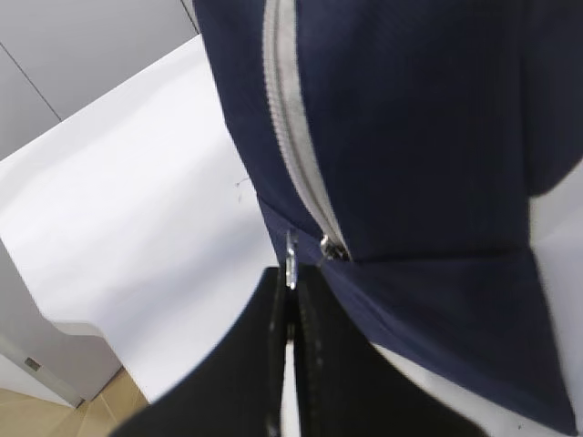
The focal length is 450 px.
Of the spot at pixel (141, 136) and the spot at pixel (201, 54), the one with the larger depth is the spot at pixel (201, 54).
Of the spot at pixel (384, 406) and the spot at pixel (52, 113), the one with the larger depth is the spot at pixel (52, 113).
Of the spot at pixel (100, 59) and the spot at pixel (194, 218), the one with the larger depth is the spot at pixel (100, 59).
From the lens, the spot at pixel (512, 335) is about 135 mm away.
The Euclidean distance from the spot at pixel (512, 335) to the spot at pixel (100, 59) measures 1126 mm.
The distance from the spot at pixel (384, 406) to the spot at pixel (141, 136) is 493 mm.
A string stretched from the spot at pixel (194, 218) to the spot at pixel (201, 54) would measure 387 mm.
